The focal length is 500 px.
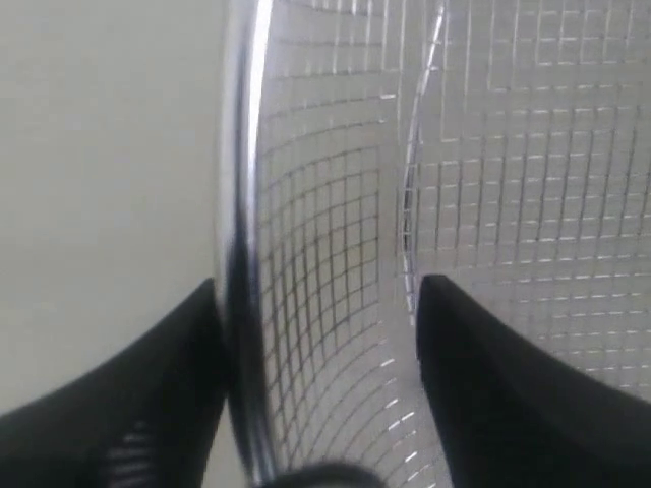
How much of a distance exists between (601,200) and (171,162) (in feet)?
0.43

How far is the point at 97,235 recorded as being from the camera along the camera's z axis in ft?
0.48

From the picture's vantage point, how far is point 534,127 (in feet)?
0.49

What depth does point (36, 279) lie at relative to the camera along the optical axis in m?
0.15

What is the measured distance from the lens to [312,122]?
0.14m

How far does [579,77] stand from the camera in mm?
148

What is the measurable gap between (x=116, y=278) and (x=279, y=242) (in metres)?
0.05

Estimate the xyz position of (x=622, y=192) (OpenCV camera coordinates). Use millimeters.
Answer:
(92, -9, 157)

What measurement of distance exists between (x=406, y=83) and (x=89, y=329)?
11.9 centimetres

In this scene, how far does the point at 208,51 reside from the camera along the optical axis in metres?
0.14

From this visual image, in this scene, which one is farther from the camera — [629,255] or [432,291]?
[629,255]

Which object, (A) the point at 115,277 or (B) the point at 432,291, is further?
(A) the point at 115,277

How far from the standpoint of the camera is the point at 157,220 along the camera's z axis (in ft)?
0.48

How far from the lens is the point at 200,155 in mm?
143

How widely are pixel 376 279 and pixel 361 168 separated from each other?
0.04 m

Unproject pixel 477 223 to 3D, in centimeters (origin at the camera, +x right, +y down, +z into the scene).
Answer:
(4.8, 0.1, 15.6)

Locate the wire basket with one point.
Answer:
[238, 151]

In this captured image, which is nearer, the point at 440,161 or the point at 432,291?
the point at 432,291
